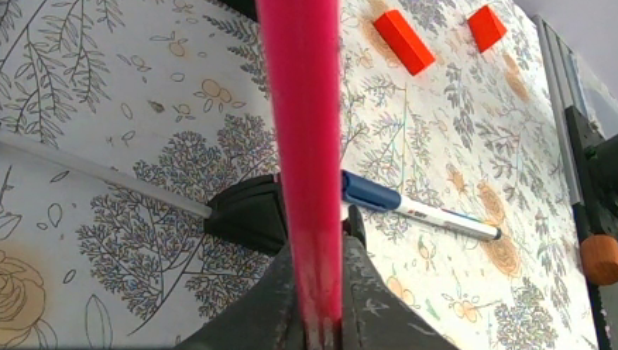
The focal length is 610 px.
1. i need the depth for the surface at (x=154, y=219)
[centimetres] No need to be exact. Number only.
23
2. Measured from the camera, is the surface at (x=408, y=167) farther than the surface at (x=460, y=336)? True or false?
true
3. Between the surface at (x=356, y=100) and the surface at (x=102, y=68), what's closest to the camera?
surface at (x=102, y=68)
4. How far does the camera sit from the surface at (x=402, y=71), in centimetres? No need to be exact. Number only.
44
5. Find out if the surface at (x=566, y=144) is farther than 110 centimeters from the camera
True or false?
false
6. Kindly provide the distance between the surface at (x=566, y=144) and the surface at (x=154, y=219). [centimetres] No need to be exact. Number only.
50
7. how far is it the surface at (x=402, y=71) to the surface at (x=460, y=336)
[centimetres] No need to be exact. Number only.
20
